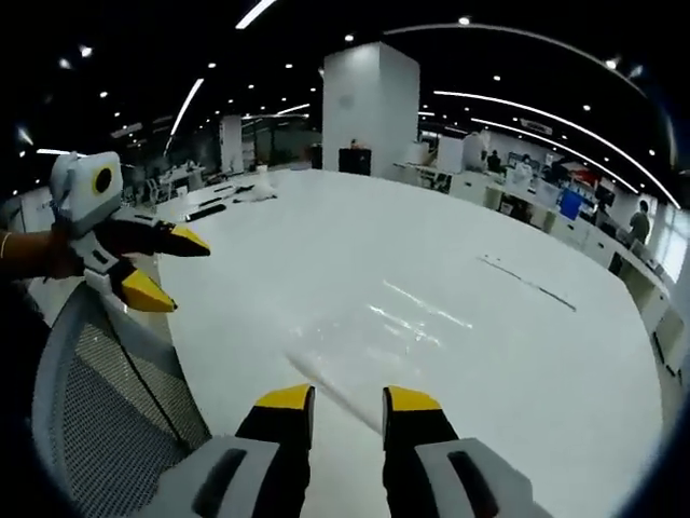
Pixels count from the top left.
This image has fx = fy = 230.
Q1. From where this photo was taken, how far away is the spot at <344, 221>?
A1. approx. 63.0 cm

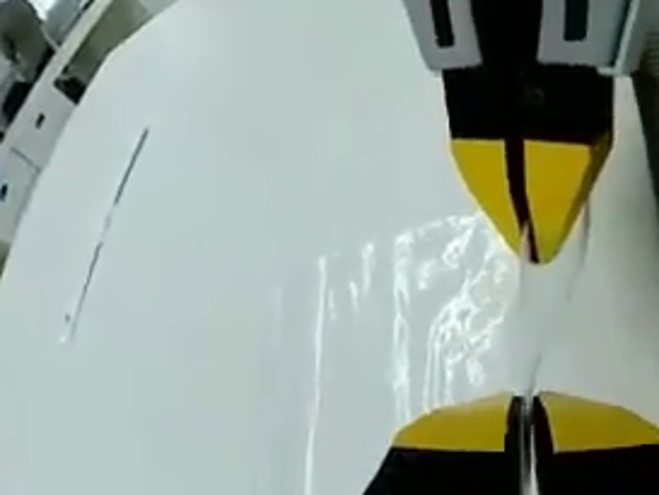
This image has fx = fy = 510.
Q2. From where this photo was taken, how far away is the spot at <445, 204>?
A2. approx. 26.7 cm

